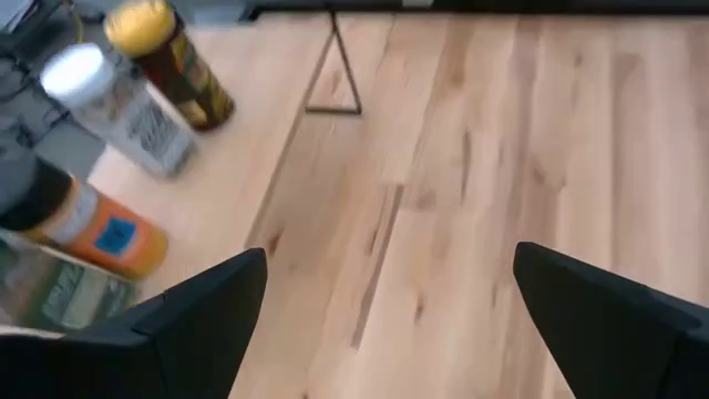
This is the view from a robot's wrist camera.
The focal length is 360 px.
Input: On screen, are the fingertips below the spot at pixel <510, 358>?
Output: No.
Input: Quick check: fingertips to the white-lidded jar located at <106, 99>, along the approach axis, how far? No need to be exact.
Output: 16 centimeters forward.
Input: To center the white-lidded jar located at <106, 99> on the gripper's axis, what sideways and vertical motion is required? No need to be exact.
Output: Shift 19 centimeters to the left and 4 centimeters up.
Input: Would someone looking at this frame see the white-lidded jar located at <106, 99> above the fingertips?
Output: Yes.
